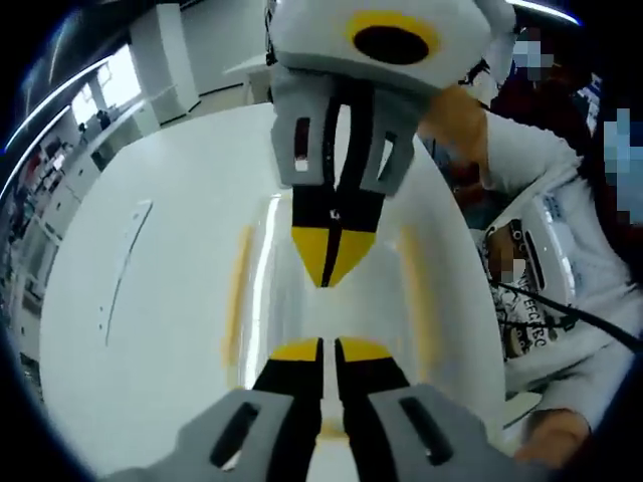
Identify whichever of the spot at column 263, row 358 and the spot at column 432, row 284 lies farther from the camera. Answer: the spot at column 432, row 284
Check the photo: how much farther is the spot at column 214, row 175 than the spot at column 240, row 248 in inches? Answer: 3.6 inches
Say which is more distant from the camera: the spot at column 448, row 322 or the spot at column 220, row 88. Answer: the spot at column 220, row 88
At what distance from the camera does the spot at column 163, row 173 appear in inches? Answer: 15.0 inches
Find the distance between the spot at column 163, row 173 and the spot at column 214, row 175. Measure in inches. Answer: 7.3 inches
